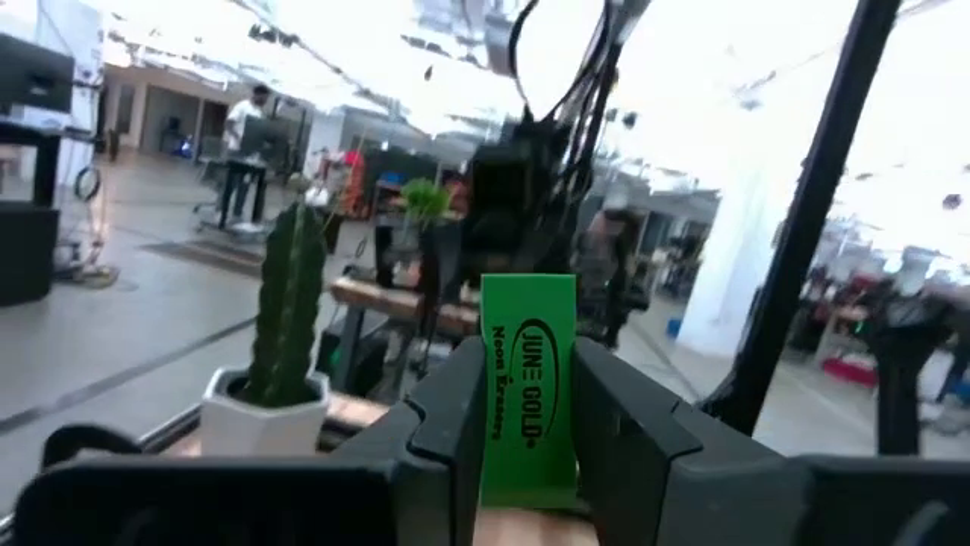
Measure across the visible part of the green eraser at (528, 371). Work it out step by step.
True span ≈ 4.6 cm
Endpoints: (528, 275), (528, 507)
Span in the image = 507 - 275 = 232 px
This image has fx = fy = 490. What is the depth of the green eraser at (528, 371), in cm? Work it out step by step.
Depth = focal length × true span / span in the image = 490 × 4.6 / 232 = 9.7 cm
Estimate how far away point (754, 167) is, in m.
4.786
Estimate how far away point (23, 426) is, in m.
1.916
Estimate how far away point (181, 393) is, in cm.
241.5
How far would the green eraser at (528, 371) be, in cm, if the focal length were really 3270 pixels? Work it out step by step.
Depth = focal length × true span / span in the image = 3270 × 4.6 / 232 = 64.8 cm
